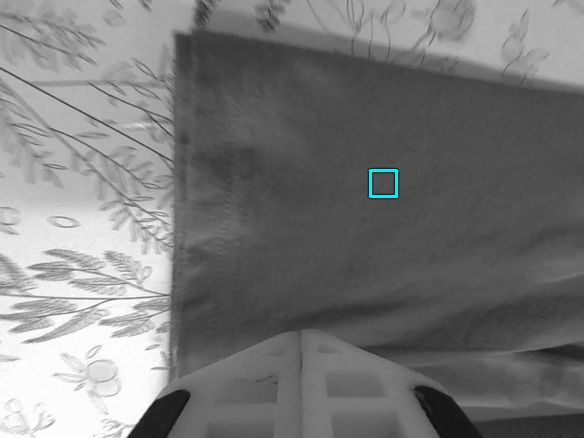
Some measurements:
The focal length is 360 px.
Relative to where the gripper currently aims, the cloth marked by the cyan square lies 33 mm right and 24 mm up.
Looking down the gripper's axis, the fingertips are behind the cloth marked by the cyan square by 62 mm.
